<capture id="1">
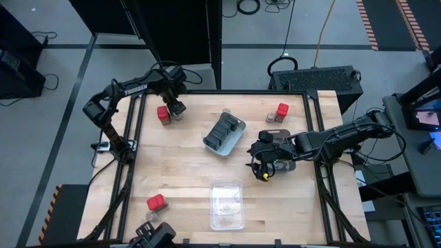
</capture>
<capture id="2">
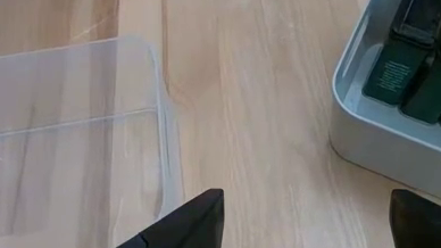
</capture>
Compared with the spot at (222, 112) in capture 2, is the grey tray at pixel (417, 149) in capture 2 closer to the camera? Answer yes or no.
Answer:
yes
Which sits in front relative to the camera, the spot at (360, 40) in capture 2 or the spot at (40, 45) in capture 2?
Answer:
spot at (360, 40) in capture 2
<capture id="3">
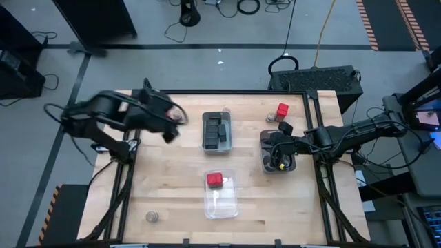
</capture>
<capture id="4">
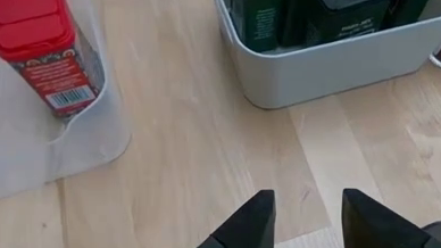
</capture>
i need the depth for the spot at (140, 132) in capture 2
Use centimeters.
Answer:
31.9
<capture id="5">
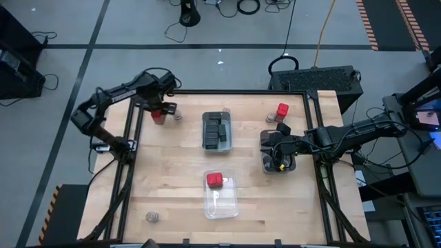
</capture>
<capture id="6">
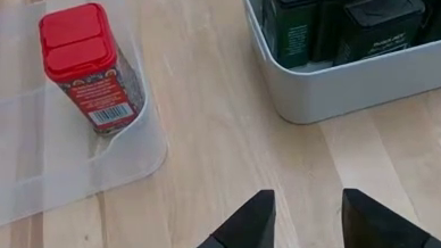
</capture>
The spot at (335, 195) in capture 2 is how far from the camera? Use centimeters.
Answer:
27.0
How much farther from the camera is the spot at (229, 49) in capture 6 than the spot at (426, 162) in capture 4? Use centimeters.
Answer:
8.8
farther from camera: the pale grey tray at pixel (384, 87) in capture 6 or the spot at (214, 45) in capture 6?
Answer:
spot at (214, 45) in capture 6
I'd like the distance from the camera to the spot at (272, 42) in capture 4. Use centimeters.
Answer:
33.3
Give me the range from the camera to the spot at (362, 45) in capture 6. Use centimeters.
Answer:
27.2
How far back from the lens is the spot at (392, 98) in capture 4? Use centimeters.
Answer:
31.6
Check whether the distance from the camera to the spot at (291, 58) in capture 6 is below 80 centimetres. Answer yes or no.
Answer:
yes
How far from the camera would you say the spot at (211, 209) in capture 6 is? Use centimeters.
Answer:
29.0
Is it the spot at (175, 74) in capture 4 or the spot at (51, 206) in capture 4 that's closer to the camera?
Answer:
spot at (51, 206) in capture 4
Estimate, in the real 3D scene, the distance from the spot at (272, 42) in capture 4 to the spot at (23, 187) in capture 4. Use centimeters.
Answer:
23.3
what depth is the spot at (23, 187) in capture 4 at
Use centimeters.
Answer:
30.1
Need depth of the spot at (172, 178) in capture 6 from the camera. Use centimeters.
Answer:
30.9
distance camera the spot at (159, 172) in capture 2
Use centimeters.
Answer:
30.0
